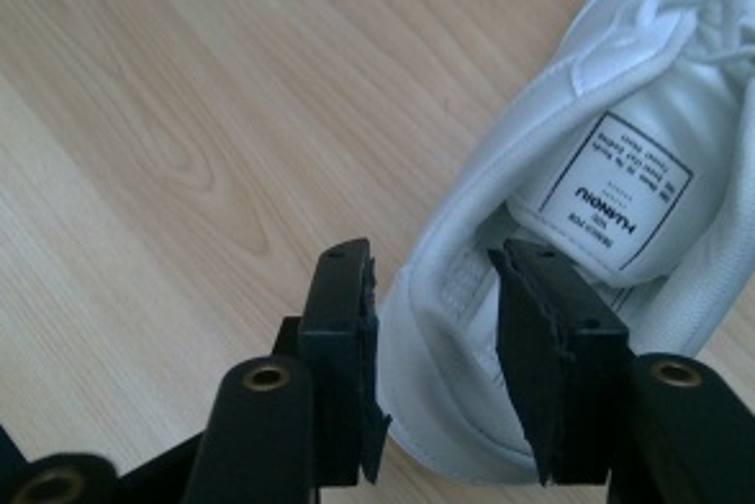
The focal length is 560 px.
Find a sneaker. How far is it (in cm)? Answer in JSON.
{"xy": [638, 158], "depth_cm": 17.4}
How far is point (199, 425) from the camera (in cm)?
21.5
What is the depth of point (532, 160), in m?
0.150
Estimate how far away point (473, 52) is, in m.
0.253
